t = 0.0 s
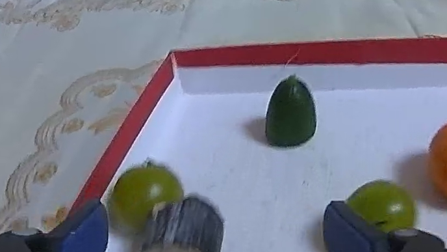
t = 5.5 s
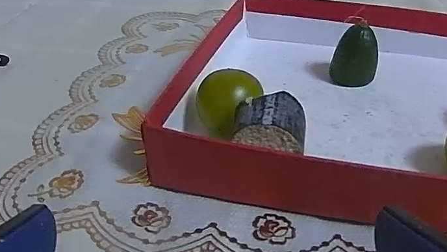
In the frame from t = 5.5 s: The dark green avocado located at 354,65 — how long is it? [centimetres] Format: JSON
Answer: {"value_cm": 4.1}
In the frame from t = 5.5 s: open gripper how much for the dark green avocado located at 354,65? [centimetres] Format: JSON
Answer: {"value_cm": 2.9}
